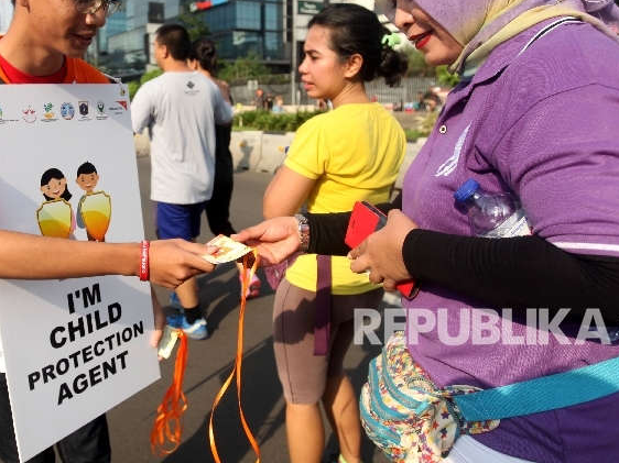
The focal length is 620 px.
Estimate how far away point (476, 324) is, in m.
0.725
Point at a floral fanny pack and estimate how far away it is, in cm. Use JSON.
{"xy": [467, 408], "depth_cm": 73.8}
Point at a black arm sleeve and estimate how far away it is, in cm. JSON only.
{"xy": [542, 276], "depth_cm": 60.7}
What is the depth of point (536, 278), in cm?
61.1
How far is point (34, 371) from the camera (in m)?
0.949
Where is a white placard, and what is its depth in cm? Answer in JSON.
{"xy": [65, 316], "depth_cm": 99.6}
